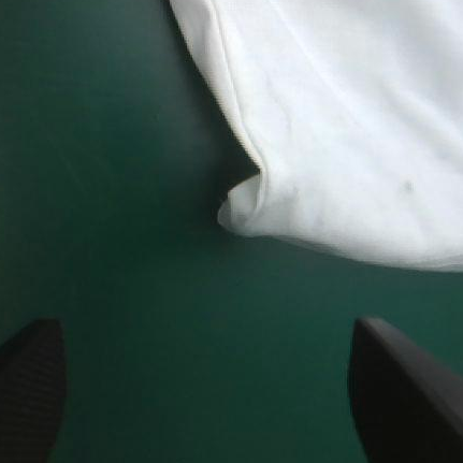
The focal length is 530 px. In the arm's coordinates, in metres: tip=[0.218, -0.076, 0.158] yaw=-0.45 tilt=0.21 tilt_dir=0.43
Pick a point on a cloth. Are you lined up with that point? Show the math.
Cloth: pixel (390, 107)
Where the gripper would land: (181, 258)
Offset right in the image ≈ 0.079 m
Offset up in the image ≈ 0.053 m
Image right, in the arm's axes = (cos(yaw), sin(yaw)) = (cos(-0.45), sin(-0.45)) = (0.900, -0.435)
Image up, in the arm's axes = (-sin(yaw), cos(yaw)) = (0.435, 0.900)
Move = offset right × image right + offset up × image up = 0.079 × (0.900, -0.435) + 0.053 × (0.435, 0.900) = (0.094, 0.013) m
Goal = tip + move = (0.218, -0.076) + (0.094, 0.013) = (0.312, -0.063) m
Length of the move = √(0.094² + 0.013²) = 0.095 m
Lined up (within 0.02 m)? 0.095 ≥ 0.02, so no
